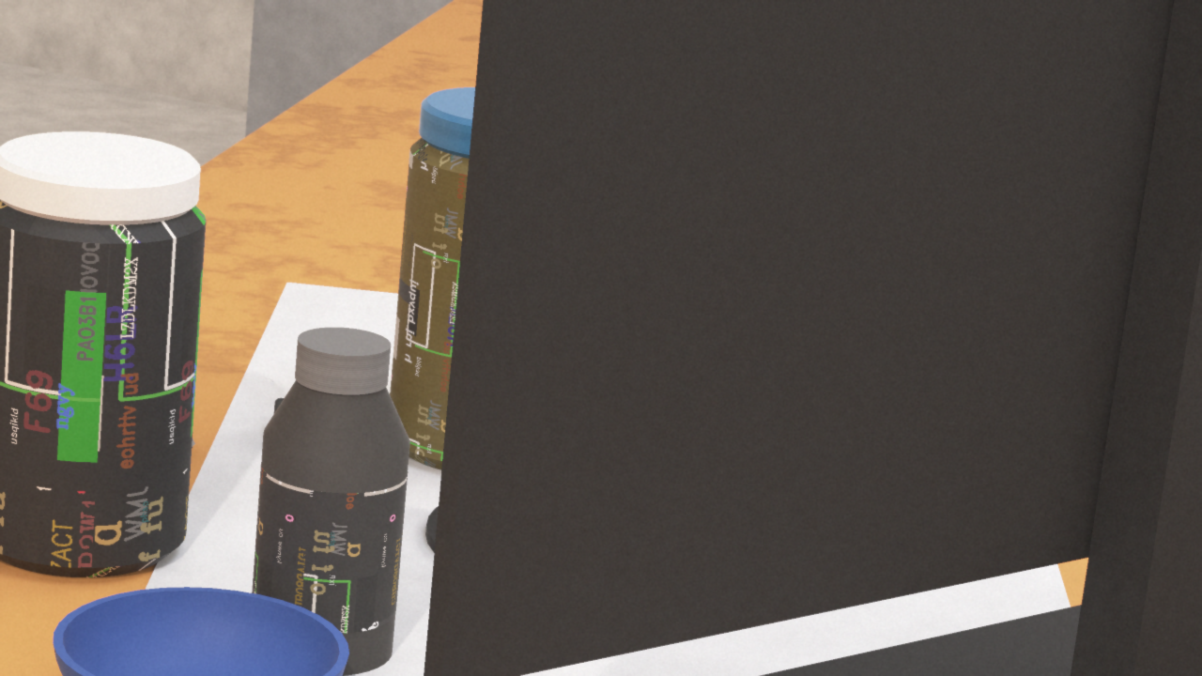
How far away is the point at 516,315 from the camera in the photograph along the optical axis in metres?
0.80

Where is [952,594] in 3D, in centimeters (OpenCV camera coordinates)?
(12.8, 9.3, 113.3)

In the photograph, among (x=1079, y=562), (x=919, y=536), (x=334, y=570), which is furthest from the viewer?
(x=1079, y=562)

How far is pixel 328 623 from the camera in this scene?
98.0 centimetres

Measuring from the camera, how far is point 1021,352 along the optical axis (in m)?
0.92

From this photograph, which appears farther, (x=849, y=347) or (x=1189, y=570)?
(x=1189, y=570)

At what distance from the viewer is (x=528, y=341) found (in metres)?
0.80

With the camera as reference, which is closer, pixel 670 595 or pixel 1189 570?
pixel 670 595

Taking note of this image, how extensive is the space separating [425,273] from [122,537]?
0.596ft

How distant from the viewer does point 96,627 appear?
3.202 ft

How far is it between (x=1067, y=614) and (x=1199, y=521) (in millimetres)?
154

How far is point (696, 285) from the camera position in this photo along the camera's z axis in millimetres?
832

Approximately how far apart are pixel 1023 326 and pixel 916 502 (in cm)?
6.1

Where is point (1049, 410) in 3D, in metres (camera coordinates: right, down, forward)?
(0.134, 0.022, 0.934)

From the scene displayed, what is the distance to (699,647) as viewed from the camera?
106.3 cm

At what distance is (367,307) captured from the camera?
1.41m

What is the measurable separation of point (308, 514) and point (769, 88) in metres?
0.25
